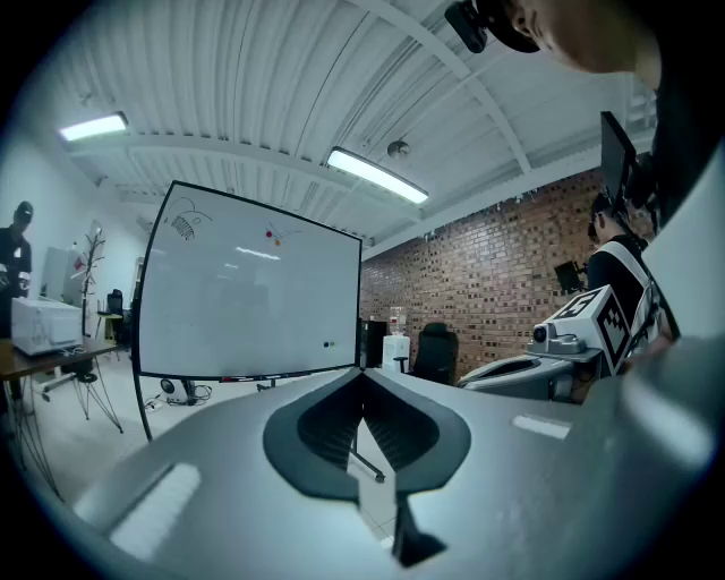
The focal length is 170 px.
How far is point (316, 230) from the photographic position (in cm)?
100.8

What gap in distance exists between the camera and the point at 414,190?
1700mm

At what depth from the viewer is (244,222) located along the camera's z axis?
0.733m

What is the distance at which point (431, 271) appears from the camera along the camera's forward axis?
8.091 ft

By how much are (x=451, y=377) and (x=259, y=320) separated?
2.196 metres

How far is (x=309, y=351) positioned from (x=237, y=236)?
2.358 feet

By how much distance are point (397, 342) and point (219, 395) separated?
2.551 m

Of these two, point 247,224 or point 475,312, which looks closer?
point 247,224

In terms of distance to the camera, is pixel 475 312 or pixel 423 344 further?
pixel 423 344

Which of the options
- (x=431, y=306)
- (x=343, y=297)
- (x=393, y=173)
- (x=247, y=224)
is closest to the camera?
(x=247, y=224)

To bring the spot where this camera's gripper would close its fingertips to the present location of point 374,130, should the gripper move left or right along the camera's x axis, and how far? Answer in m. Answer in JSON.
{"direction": "right", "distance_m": 0.110}

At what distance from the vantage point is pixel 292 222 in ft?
2.986

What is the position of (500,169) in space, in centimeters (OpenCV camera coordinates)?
(169.7, -146.2, 152.2)

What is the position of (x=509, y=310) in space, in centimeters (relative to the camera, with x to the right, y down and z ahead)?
(154.5, 24.9, 147.7)

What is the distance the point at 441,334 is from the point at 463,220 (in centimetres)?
155.9

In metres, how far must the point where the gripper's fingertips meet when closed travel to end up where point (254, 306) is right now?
0.831

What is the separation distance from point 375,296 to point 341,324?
8.642 feet

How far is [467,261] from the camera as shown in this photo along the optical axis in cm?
197.2

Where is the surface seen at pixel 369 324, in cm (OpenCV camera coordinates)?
(12.9, 66.6, 301.6)

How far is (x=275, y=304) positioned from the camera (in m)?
0.817

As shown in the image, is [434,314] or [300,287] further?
[434,314]

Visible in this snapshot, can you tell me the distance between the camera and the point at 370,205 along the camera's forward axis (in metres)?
2.705

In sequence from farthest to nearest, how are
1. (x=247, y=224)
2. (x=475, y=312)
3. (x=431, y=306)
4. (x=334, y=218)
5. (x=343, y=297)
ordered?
(x=334, y=218) → (x=431, y=306) → (x=475, y=312) → (x=343, y=297) → (x=247, y=224)

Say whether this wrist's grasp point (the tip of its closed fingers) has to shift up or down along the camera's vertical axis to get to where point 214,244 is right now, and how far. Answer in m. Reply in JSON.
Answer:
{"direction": "up", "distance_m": 0.256}

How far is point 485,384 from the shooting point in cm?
10.5

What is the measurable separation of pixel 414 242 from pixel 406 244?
202 mm

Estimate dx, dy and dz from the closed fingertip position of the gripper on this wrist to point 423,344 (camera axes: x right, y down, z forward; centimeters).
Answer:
(79.4, 71.2, 203.0)
